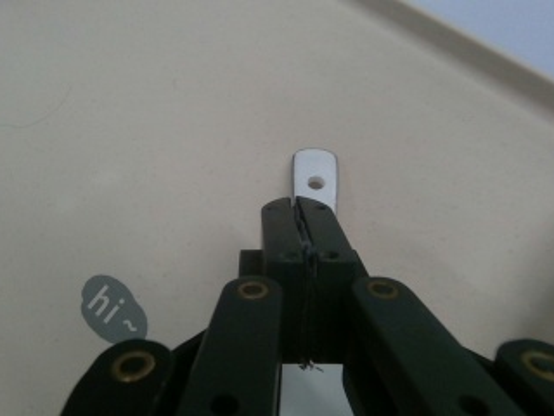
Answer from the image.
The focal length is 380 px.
How far away from the viewer does the spot at pixel (405, 73) sit?
(a) 165.1 centimetres
(b) 77.6 centimetres
(c) 36.5 centimetres
(d) 17.1 centimetres
d
Tell me the distance from the viewpoint to the spot at pixel (300, 245).
(a) 4.1 centimetres
(b) 8.4 centimetres
b
Tell me the distance between the camera and the spot at pixel (125, 278).
(a) 21.5 centimetres
(b) 32.8 centimetres
(c) 14.1 centimetres
(d) 9.2 centimetres
c
Find the real distance, not the image one, between the spot at pixel (447, 186) and the spot at pixel (258, 285).
(a) 10.8 centimetres
(b) 18.1 centimetres
a
For the log: distance between the spot at pixel (125, 278) and the spot at pixel (210, 304)?
(a) 1.6 centimetres
(b) 3.5 centimetres
b
Let me know the depth of the spot at pixel (127, 94).
(a) 17.5 centimetres
(b) 27.9 centimetres
a
